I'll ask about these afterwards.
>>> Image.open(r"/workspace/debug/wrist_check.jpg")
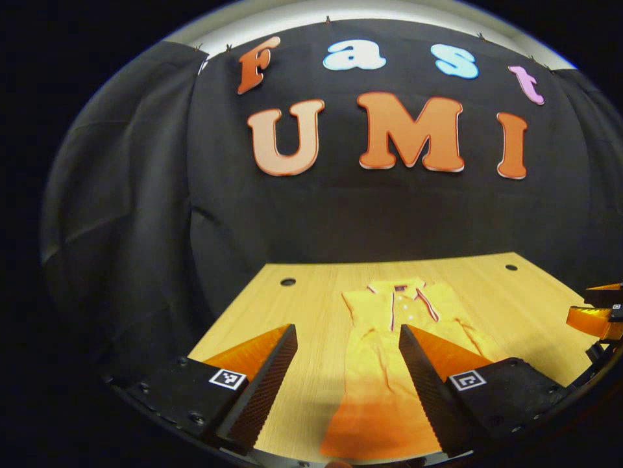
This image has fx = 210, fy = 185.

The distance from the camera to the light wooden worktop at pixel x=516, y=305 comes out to 32 cm.
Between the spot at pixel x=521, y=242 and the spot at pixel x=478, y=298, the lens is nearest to the spot at pixel x=478, y=298.
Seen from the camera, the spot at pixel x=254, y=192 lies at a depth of 79 cm.
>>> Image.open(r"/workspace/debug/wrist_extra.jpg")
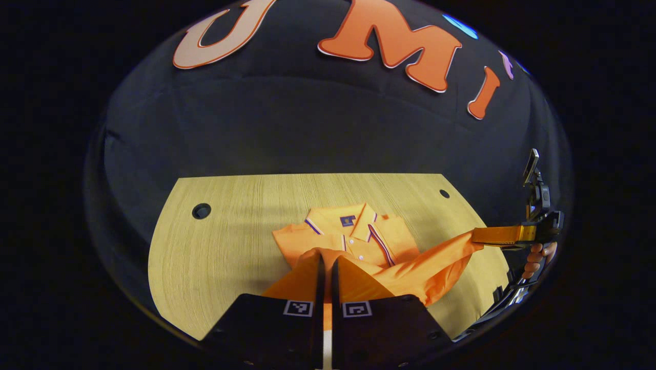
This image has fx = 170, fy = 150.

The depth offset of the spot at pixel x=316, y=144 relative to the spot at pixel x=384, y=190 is -8 cm.
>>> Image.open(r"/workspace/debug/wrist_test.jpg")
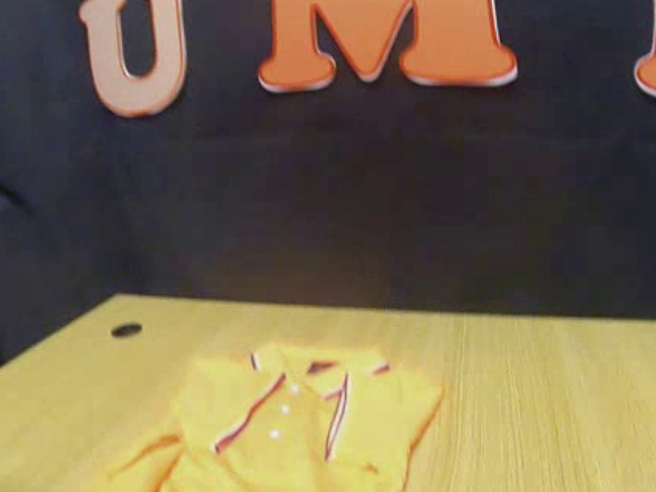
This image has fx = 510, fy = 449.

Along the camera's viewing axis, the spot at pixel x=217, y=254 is 84 cm out.
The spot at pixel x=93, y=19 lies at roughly 73 cm from the camera.
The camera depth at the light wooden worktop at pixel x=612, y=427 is 39 cm.
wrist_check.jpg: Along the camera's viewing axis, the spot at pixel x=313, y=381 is 29 cm out.
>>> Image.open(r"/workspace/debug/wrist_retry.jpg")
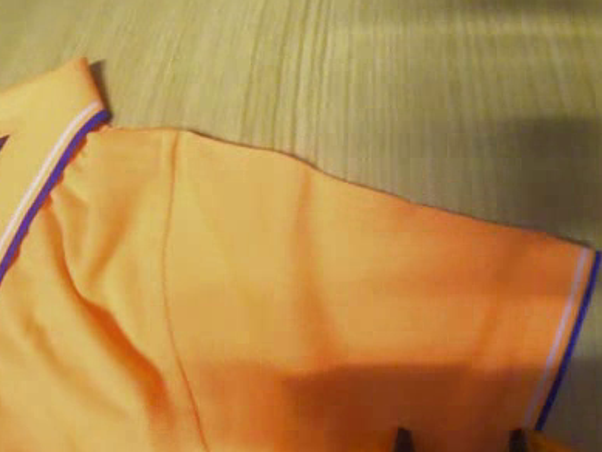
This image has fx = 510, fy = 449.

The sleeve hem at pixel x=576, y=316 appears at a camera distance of 12 cm.
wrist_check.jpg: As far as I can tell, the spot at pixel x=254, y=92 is 65 cm from the camera.
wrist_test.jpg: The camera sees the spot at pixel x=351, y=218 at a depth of 73 cm.
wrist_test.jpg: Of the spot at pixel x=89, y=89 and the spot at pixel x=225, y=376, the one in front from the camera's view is the spot at pixel x=225, y=376.
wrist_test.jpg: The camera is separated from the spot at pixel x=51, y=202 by 88 cm.
